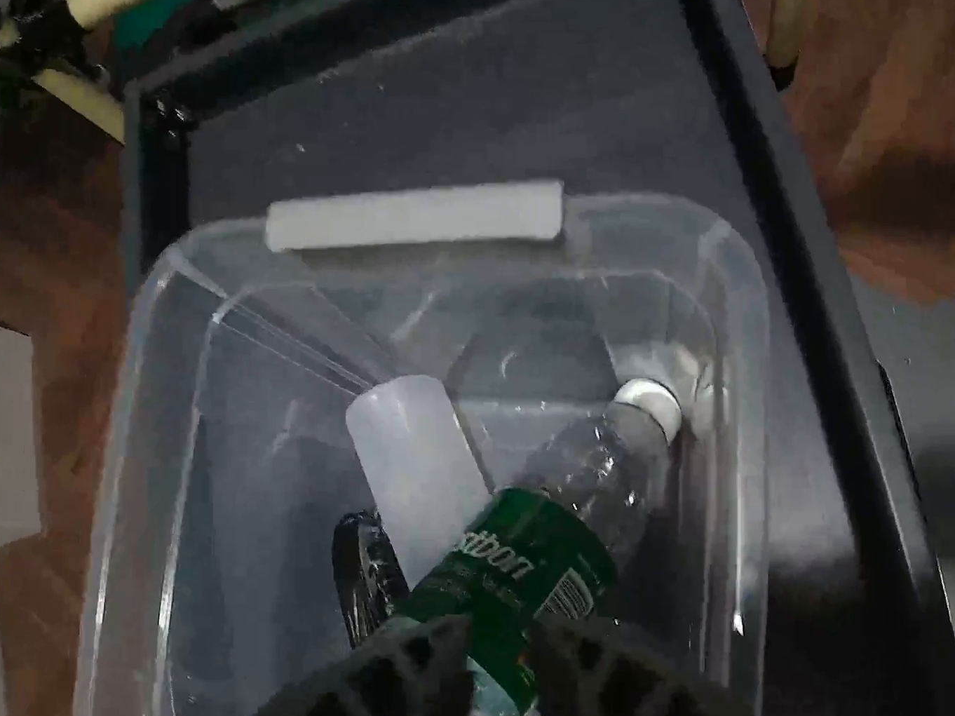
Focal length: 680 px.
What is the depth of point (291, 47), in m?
0.397
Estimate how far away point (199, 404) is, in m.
0.250
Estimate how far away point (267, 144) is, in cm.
43.1
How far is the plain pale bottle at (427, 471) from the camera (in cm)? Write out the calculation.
Actual size ≈ 5.3 cm
Opposite edges: (372, 495), (473, 452)
Apparent size = √((473 − 372)² + (495 − 452)²) = 110 px
Depth = focal length × actual size / apparent size = 680 × 5.3 / 110 = 32.8 cm
